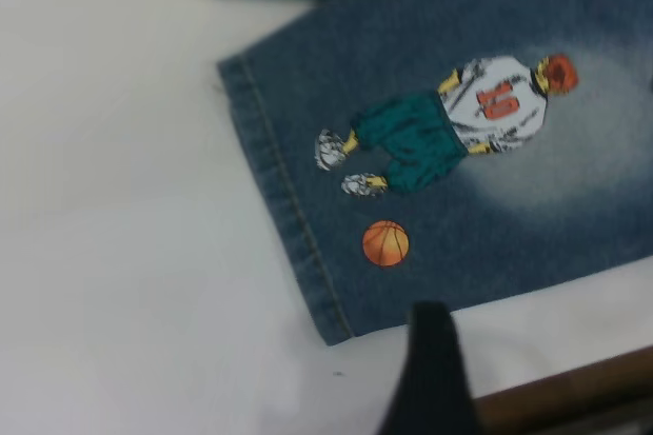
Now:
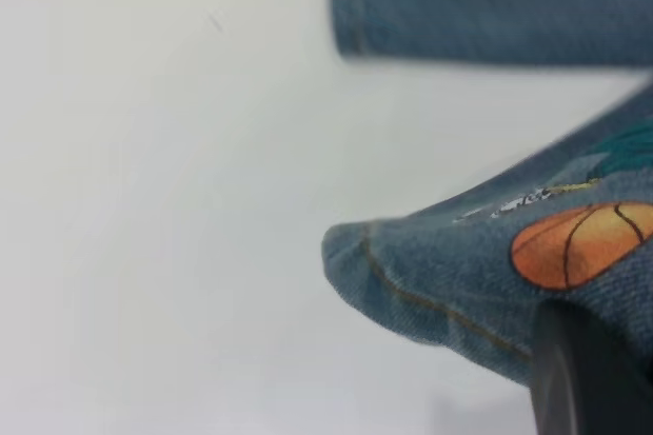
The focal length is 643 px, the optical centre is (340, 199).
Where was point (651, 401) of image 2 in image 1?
on the gripper
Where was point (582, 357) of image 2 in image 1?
on the gripper
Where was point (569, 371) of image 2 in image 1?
on the gripper
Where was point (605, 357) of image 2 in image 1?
on the gripper
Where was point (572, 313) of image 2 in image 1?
on the gripper
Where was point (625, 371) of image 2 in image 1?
on the gripper
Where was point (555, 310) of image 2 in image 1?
on the gripper
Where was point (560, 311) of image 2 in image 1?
on the gripper
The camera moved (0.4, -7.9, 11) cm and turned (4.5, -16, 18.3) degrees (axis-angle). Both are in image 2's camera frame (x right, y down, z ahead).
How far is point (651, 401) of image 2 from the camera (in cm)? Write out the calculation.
Match in image 1: it moves with the camera, so can't triangulate
Depth by eye ≈ 9.2 cm
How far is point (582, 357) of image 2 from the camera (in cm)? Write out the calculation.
Match in image 1: it moves with the camera, so can't triangulate
Depth by eye ≈ 10.2 cm
